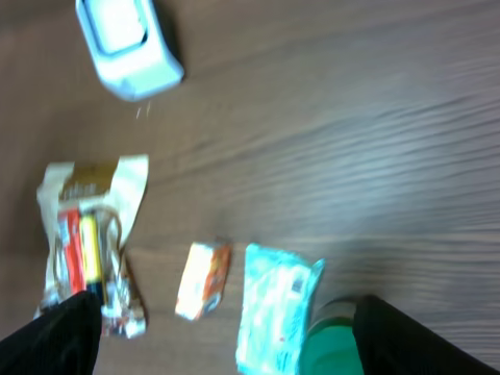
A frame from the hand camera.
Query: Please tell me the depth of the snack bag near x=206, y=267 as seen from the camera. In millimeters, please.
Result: 334
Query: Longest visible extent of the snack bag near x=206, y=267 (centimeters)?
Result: 7.6
